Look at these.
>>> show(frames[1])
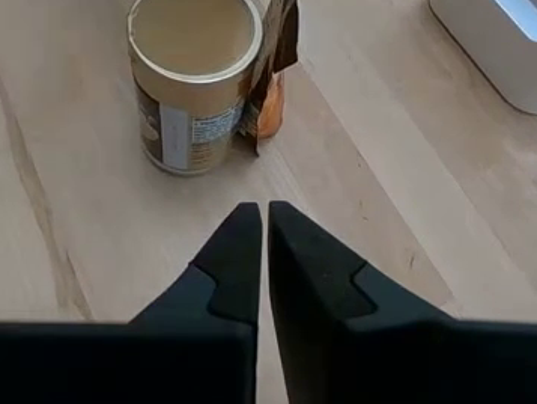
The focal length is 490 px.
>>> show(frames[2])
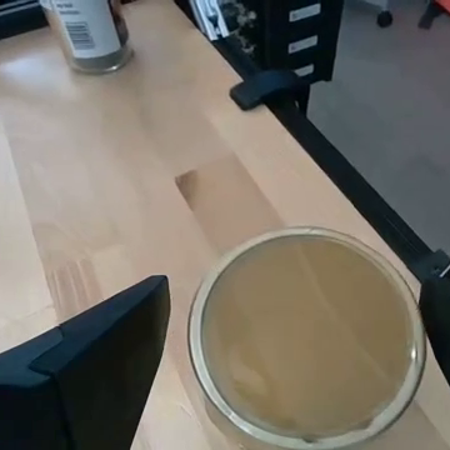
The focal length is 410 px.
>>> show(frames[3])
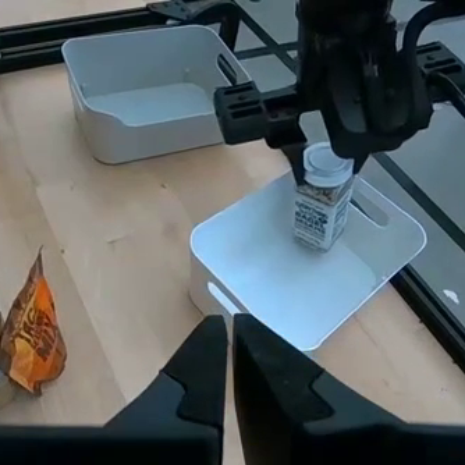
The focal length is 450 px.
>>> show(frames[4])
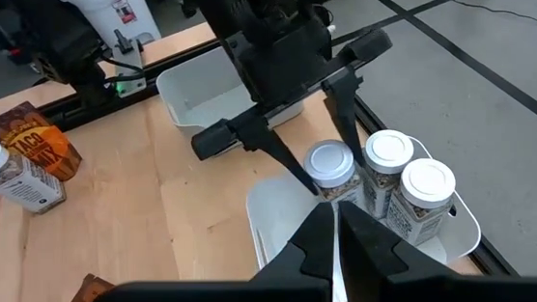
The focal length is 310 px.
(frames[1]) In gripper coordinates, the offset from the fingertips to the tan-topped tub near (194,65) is two centimetres left, one centimetre up and eleven centimetres forward.
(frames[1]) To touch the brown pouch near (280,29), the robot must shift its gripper two centimetres right, two centimetres up and twelve centimetres forward.
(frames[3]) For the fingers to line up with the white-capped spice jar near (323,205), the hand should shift twelve centimetres right.
